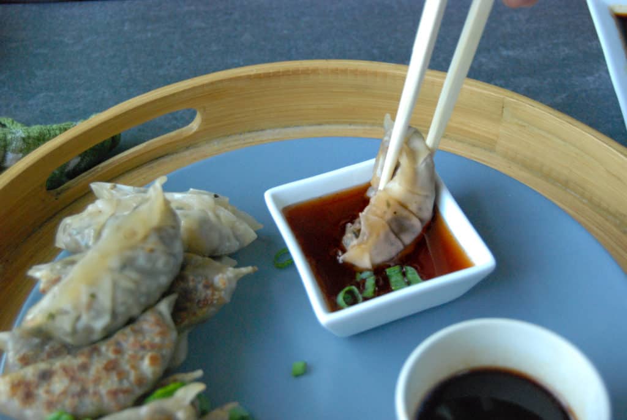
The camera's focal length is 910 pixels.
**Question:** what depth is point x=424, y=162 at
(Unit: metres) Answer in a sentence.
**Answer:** The depth of point x=424, y=162 is 0.373 metres.

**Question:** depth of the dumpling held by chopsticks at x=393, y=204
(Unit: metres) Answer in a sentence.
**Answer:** The distance between the camera and the dumpling held by chopsticks at x=393, y=204 comes out to 0.377 metres.

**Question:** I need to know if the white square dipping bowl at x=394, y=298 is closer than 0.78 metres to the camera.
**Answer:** yep

